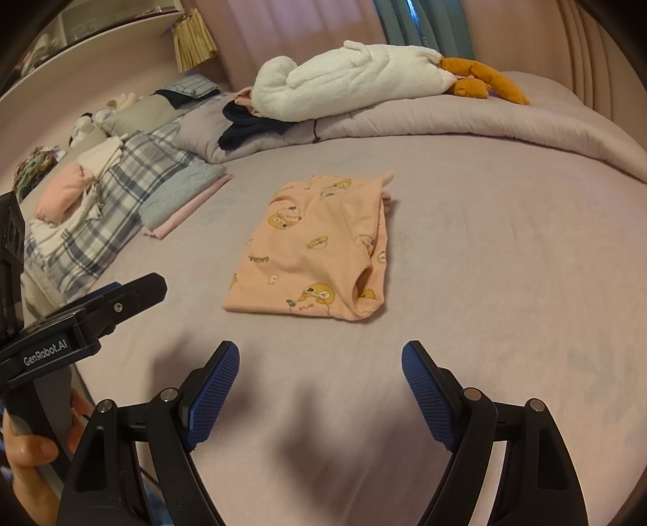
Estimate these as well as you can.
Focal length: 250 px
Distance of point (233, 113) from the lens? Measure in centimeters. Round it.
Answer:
59
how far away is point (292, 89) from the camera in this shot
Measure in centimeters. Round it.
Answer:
47
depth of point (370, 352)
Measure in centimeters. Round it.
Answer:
19
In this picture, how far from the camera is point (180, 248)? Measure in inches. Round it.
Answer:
17
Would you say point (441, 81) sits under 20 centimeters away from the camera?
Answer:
No
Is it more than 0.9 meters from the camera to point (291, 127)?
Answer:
No
